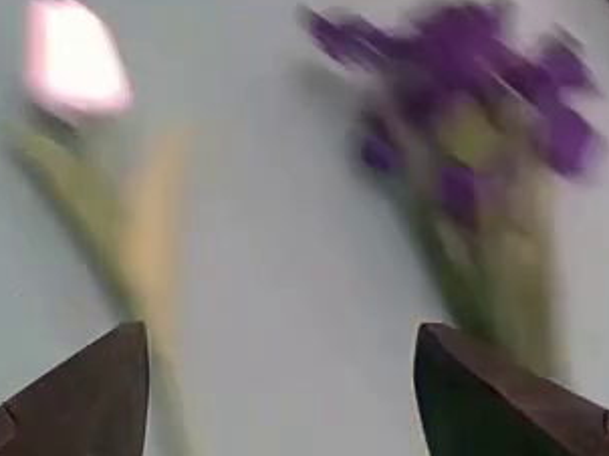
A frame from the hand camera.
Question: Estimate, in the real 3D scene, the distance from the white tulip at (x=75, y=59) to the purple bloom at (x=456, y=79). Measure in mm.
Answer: 139 millimeters.

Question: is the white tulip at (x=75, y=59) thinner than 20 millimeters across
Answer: No.

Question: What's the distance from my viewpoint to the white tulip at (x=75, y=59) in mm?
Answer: 238 millimeters.

